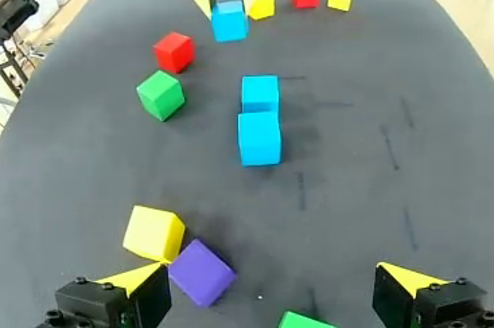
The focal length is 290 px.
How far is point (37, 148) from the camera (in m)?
0.226
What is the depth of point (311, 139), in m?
0.242
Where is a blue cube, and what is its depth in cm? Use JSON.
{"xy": [260, 137], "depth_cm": 20.3}
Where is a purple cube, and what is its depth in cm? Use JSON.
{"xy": [197, 270], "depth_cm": 15.4}
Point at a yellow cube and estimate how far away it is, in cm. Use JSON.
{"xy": [155, 231], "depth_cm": 16.4}
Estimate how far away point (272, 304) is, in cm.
17.4
